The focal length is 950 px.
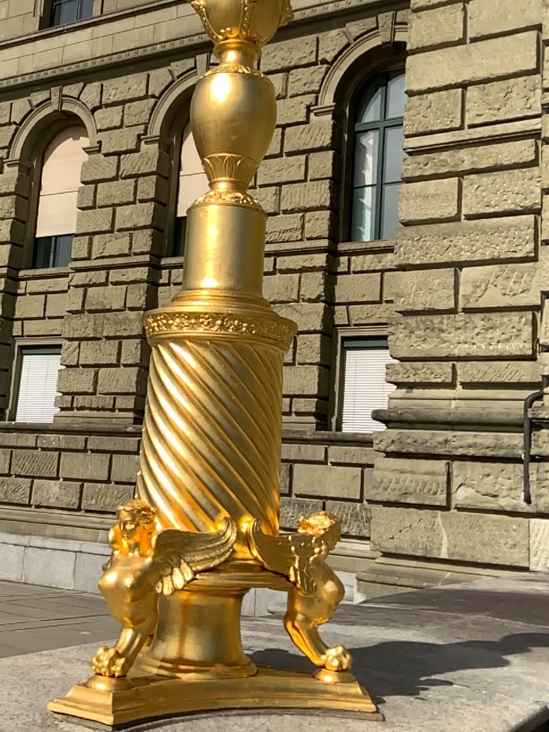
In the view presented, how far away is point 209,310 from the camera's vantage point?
2494 mm

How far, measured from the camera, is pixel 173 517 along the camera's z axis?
2.37 m

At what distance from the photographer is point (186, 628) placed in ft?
7.81

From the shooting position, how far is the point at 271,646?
8.48 feet

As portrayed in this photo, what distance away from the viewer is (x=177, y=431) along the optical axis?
2418mm

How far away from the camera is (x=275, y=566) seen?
2.48 m

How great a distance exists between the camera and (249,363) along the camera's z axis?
2.51 meters

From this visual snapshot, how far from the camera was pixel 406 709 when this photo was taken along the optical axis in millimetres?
2502

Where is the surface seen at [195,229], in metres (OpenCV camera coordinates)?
(-0.22, -0.38, 2.61)

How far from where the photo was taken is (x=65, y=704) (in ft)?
7.08

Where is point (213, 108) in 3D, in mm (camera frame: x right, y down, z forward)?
(-171, -723, 2634)

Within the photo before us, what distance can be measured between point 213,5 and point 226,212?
0.63 m

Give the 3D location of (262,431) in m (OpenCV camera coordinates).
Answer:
(-0.03, 0.17, 2.49)
